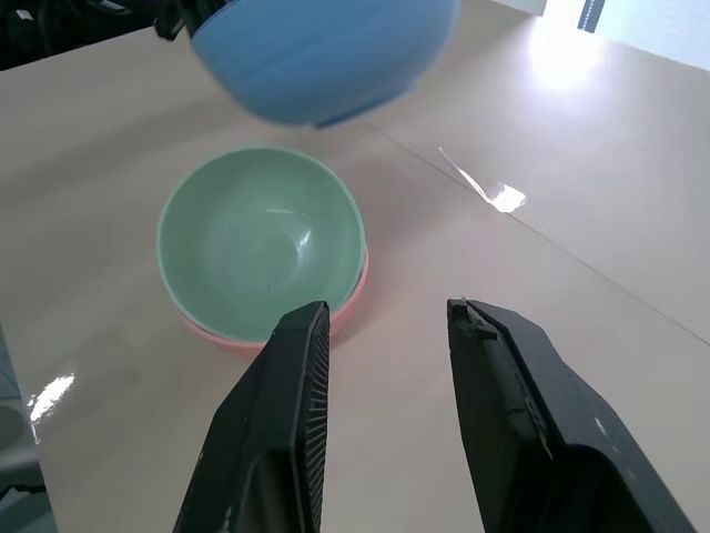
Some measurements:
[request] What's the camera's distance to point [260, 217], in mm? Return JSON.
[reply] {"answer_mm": 301}
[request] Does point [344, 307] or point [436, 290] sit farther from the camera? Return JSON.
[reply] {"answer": "point [436, 290]"}
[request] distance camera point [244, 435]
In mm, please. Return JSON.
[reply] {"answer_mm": 60}
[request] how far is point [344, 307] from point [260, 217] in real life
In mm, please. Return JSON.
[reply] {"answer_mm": 91}
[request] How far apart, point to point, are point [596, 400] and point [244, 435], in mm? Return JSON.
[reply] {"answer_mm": 51}
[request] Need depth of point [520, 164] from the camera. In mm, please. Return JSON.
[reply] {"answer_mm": 432}
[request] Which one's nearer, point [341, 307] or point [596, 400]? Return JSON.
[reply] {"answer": "point [596, 400]"}
